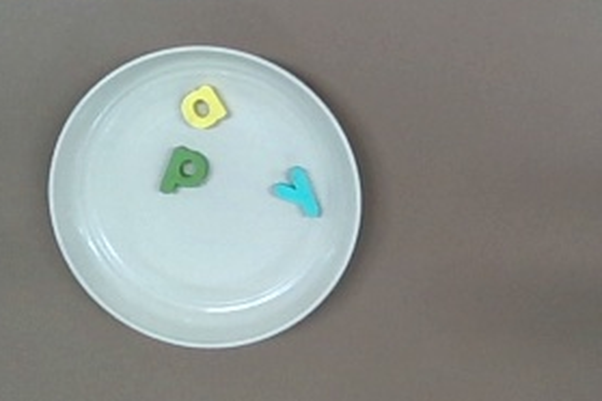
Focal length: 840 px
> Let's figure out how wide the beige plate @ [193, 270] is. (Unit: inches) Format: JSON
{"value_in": 7.9}
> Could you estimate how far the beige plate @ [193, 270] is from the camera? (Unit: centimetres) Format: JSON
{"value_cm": 56.1}
